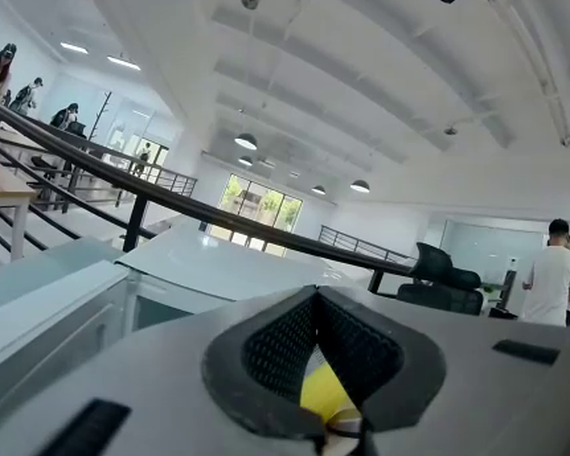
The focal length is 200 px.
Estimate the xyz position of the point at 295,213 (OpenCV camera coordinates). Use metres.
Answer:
(0.314, -0.438, 6.092)

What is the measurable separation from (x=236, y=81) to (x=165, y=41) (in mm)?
1805

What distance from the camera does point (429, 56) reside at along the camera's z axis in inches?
60.53

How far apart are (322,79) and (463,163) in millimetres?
3819

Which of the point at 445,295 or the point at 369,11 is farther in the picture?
the point at 369,11

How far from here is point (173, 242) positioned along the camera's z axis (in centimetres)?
32.4

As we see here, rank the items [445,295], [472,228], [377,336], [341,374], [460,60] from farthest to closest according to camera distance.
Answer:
[472,228] > [460,60] > [445,295] > [341,374] > [377,336]

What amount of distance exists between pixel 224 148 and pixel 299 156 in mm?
2335

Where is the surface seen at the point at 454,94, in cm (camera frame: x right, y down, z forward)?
(241.2, -186.3, 182.9)

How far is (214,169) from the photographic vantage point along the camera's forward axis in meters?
5.789

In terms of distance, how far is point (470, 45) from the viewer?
110.5 cm

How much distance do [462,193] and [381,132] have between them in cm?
240.3

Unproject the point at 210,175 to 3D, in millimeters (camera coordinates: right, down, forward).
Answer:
(-2253, -1525, 5784)

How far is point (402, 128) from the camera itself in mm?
3395

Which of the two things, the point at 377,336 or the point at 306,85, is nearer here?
the point at 377,336

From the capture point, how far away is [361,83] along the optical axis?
2.754m

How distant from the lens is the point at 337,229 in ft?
19.787

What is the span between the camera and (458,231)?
4400 millimetres

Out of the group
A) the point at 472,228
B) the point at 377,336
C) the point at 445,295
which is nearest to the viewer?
the point at 377,336

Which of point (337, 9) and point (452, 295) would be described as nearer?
point (452, 295)

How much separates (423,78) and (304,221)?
15.754ft

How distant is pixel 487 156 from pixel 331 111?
3711 millimetres

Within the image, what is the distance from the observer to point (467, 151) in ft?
10.021
